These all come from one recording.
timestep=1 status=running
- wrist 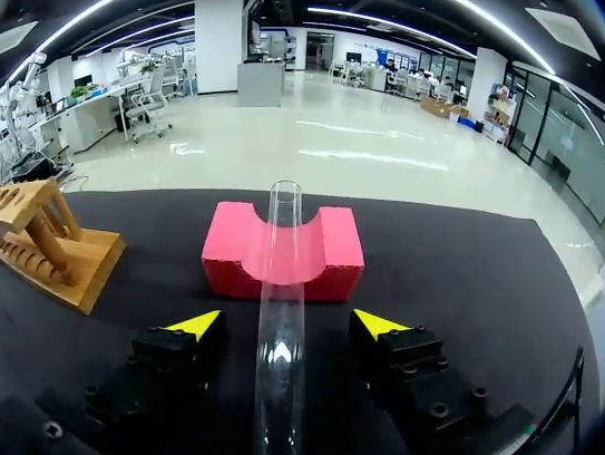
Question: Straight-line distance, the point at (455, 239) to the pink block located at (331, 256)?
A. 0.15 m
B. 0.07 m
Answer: A. 0.15 m

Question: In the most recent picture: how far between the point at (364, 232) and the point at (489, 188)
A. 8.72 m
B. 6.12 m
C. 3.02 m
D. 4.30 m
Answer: C. 3.02 m

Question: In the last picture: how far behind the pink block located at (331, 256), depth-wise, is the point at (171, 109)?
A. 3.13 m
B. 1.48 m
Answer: A. 3.13 m

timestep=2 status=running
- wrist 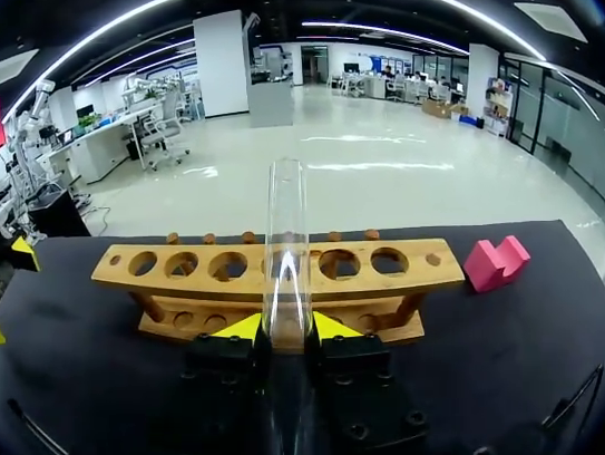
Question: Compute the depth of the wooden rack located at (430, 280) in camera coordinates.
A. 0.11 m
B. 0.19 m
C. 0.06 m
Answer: A. 0.11 m

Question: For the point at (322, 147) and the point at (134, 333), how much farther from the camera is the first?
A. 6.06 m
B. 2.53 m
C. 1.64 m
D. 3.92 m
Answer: B. 2.53 m

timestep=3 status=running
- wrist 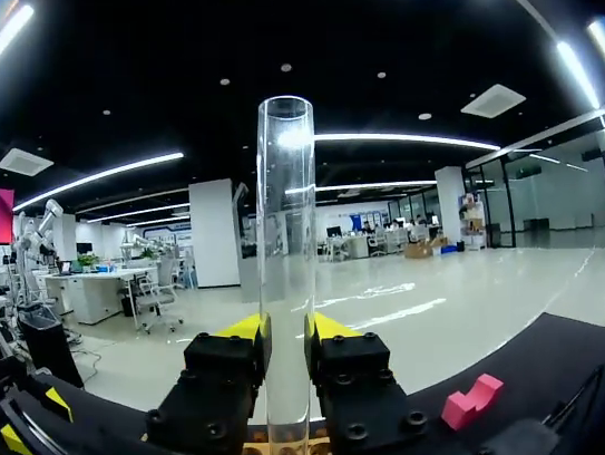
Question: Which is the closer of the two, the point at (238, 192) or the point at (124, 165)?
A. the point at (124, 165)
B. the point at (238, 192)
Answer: A. the point at (124, 165)

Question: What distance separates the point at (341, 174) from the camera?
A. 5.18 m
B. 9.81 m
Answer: A. 5.18 m

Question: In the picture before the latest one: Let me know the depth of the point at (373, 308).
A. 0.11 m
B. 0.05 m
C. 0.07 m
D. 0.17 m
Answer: D. 0.17 m

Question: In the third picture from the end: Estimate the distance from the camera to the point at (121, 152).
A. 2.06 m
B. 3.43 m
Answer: A. 2.06 m

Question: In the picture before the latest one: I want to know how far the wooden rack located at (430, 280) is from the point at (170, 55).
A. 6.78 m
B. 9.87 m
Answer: A. 6.78 m

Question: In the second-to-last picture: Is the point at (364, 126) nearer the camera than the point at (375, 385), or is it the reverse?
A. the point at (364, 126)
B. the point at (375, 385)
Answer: B. the point at (375, 385)

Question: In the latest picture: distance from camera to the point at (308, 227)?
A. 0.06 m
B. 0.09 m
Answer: B. 0.09 m

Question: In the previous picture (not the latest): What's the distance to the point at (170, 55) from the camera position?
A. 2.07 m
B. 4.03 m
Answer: B. 4.03 m

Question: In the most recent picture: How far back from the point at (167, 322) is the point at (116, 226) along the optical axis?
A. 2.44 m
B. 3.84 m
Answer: A. 2.44 m

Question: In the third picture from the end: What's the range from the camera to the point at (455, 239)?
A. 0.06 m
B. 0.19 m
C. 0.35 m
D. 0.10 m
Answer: B. 0.19 m

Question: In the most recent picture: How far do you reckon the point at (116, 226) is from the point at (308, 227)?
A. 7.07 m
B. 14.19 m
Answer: A. 7.07 m

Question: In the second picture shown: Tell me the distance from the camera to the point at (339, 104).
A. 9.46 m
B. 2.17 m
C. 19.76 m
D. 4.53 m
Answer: D. 4.53 m

